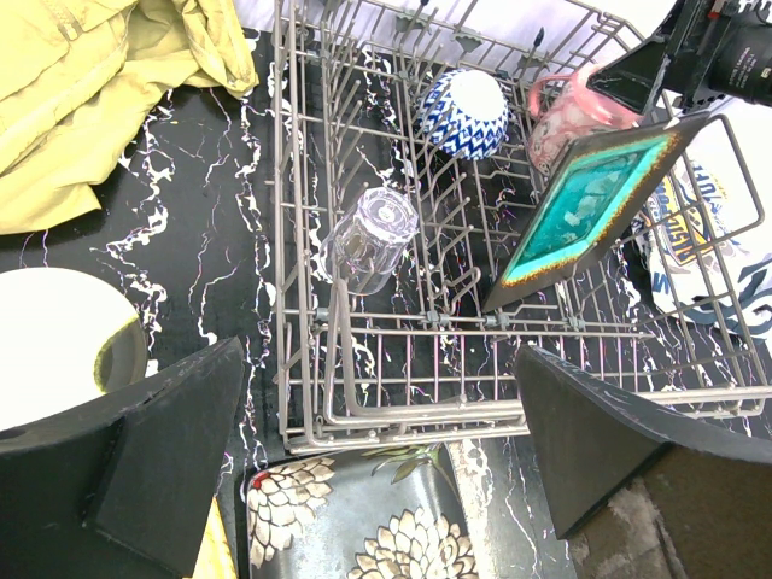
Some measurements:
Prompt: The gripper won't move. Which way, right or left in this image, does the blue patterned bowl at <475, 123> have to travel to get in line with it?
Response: left

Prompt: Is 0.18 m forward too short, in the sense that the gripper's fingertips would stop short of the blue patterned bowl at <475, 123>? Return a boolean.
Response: true

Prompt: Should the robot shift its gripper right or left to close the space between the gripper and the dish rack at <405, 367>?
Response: right

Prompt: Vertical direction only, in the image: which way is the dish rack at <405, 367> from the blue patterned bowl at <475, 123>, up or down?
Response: down

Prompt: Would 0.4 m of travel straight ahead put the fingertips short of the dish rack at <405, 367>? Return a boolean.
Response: false

